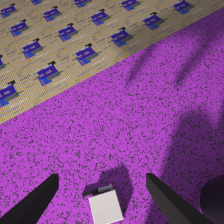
Ranking the block located at (x=106, y=207) and the point at (x=62, y=78) by depth, the farther comes out as the point at (x=62, y=78).
The point at (x=62, y=78) and the bolt located at (x=98, y=190) sit about 126.0 centimetres from each other.
In this image, the depth of the bolt located at (x=98, y=190) is roughly 24.7 centimetres.
Seen from the camera, the point at (x=168, y=18) lies at a depth of 169.9 centimetres.
In camera coordinates, the point at (x=30, y=146) has a depth of 28.6 centimetres.
The point at (x=47, y=48) appears at a camera distance of 157.2 centimetres.
The vector from the point at (x=168, y=18) to the block located at (x=106, y=207) has a length of 181.4 centimetres.
The direct distance between the point at (x=47, y=48) and the point at (x=220, y=61) works out to 149.3 centimetres.
